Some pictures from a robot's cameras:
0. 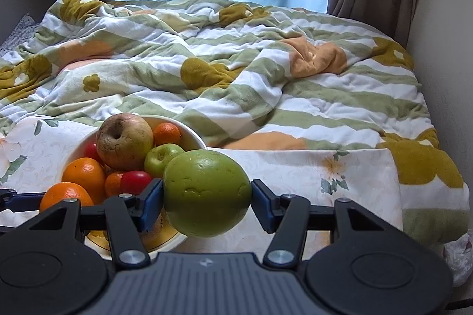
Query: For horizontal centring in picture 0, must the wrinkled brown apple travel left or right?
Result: Right.
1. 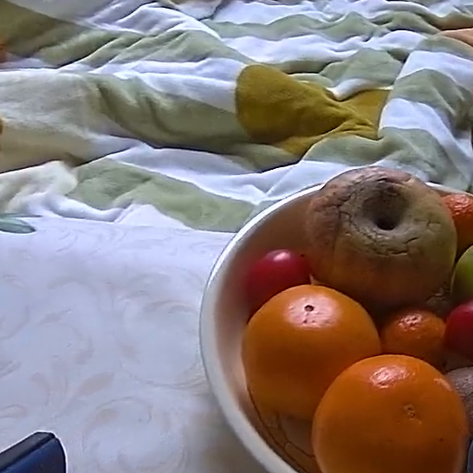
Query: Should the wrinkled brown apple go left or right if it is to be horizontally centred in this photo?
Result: Left.
